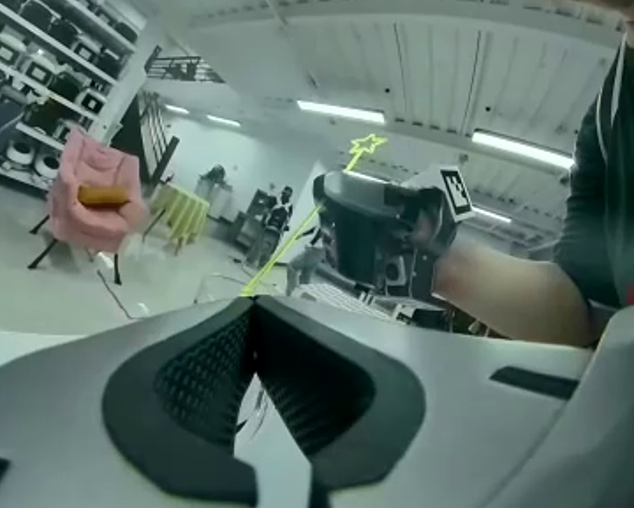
Which is the more faraway one, point (467,76) or point (78,251)? -> Point (467,76) is deeper.
depth from camera for the pink chair at (99,200)
Report lengths in feet. -> Maybe 4.6ft.
what is distance of point (69,78) to the camera
Report lengths in feet. -> Around 4.6ft.
How much is the distance from point (78,251) to the pink chair at (99,200)? Report lengths in feet. -> 1.8ft
